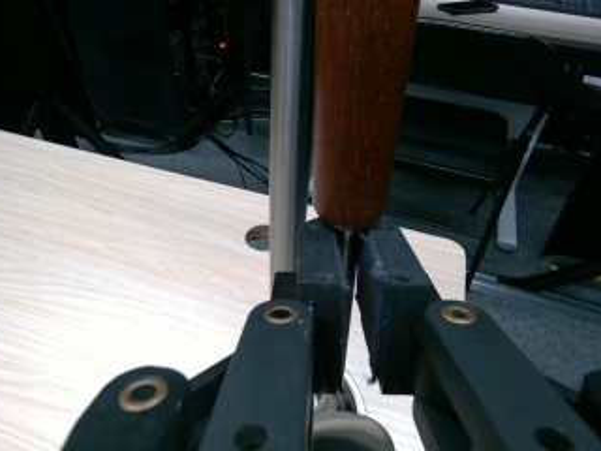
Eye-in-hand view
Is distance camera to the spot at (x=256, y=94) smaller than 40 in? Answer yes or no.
No
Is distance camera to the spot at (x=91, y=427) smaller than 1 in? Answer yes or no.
No
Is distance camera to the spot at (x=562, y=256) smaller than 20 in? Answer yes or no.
No
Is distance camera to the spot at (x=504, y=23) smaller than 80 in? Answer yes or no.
Yes
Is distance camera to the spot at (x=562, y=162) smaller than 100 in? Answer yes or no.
Yes
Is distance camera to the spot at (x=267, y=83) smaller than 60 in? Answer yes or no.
No
